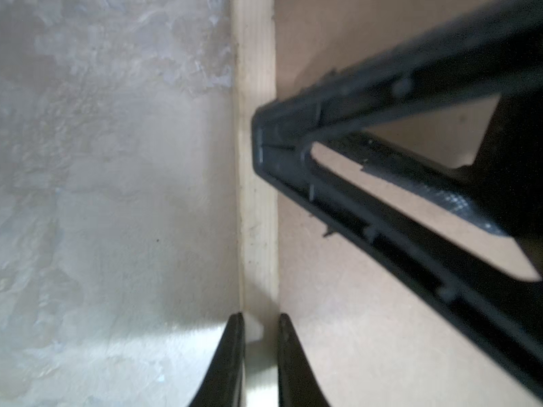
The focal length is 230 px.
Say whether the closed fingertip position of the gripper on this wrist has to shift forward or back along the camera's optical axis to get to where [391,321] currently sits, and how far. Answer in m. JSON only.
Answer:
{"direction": "forward", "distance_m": 0.027}

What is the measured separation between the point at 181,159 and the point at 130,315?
0.069 metres

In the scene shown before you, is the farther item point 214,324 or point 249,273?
point 214,324

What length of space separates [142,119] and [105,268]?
0.202 ft

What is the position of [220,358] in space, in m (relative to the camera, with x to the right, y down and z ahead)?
(-0.016, 0.044, 0.070)

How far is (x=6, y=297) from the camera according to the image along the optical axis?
0.089 meters

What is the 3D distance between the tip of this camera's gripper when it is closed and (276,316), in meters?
0.013

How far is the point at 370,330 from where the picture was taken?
0.395 ft

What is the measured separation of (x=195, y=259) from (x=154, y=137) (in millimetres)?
52

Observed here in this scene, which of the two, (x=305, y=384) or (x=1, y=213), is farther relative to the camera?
(x=1, y=213)

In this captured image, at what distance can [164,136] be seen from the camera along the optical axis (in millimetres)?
92

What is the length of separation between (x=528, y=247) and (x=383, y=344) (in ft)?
0.253

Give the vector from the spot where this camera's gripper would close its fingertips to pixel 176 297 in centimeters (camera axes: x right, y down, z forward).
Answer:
(-3.7, -0.8, 0.7)

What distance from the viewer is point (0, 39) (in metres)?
0.076

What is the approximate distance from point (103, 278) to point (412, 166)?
12.9 cm

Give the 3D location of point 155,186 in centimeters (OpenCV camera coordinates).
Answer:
(-5.0, -0.7, 9.4)

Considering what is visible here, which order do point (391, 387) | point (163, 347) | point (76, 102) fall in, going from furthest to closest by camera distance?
1. point (391, 387)
2. point (163, 347)
3. point (76, 102)

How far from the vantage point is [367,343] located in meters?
0.121

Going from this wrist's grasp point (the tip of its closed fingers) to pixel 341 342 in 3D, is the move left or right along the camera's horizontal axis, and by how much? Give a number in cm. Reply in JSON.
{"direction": "right", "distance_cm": 4.1}

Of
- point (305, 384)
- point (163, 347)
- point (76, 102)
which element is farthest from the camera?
point (163, 347)

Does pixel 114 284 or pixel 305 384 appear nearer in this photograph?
pixel 305 384

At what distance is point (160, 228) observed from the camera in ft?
0.317

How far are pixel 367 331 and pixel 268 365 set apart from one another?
58mm

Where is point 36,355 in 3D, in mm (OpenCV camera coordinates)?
(-102, 62, 94)

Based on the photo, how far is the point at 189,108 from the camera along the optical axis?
3.63 inches

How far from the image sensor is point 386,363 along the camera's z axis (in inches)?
4.94

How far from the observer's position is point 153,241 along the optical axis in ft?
0.318
